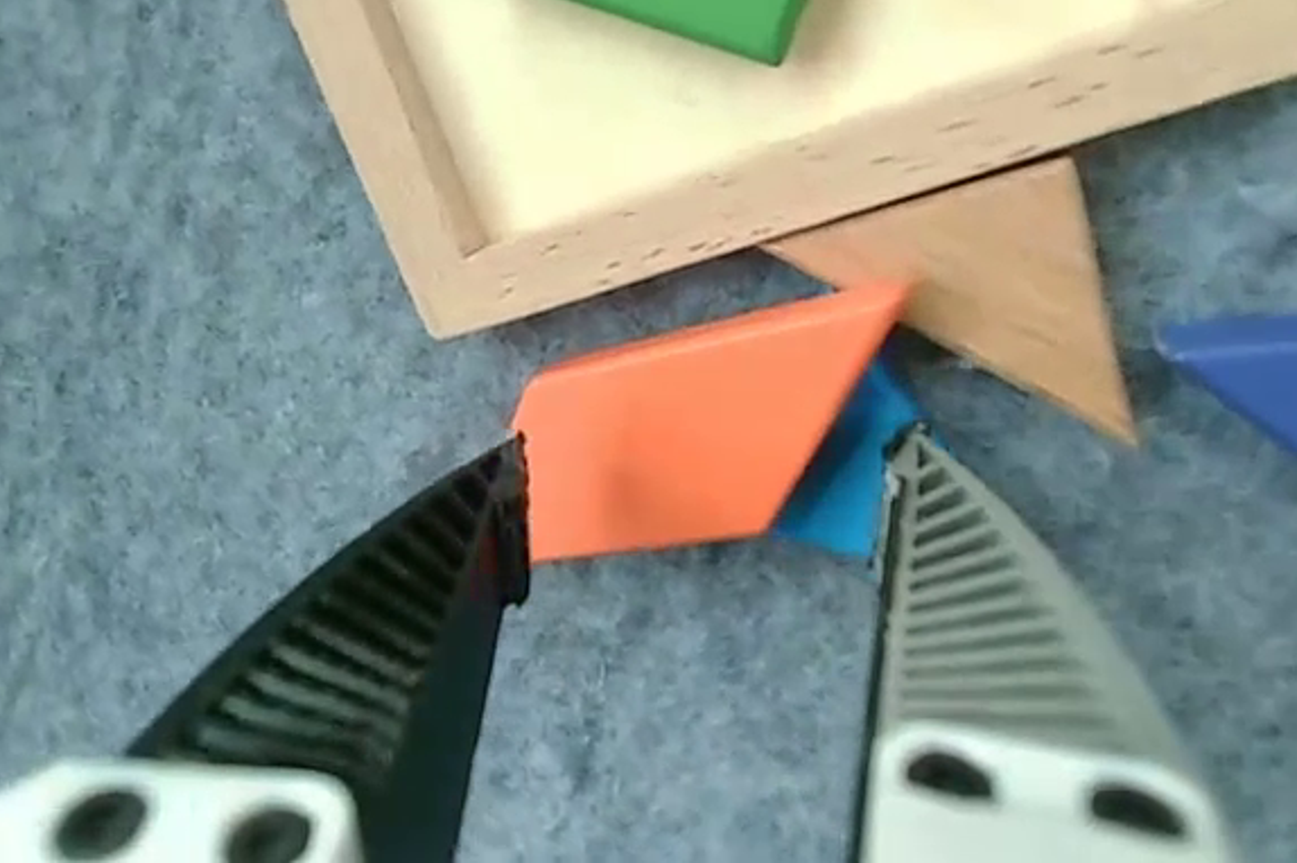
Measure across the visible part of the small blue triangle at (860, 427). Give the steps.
Actual span ~ 2.5 cm
Edge pixels: (821, 548), (883, 359)
Span in the image = sqrt((883 - 821)**2 + (548 - 359)**2) = 199 px
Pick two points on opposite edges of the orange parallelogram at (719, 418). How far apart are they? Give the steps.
Actual span ~ 2.5 cm
Edge pixels: (697, 326), (749, 537)
Span in the image = sqrt((749 - 697)**2 + (537 - 326)**2) = 217 px
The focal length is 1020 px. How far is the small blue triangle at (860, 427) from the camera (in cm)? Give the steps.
Distance from the camera = focal length * actual span / span in the image = 1020 * 2.5 / 199 = 12.8 cm
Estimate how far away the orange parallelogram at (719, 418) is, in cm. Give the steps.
Distance from the camera = focal length * actual span / span in the image = 1020 * 2.5 / 217 = 11.8 cm
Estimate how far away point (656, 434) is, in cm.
12.2
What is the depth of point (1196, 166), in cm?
11.1
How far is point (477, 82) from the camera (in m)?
0.127
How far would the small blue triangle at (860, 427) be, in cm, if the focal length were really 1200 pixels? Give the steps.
Distance from the camera = focal length * actual span / span in the image = 1200 * 2.5 / 199 = 15.1 cm
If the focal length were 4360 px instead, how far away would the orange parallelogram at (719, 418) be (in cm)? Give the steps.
Distance from the camera = focal length * actual span / span in the image = 4360 * 2.5 / 217 = 50.2 cm
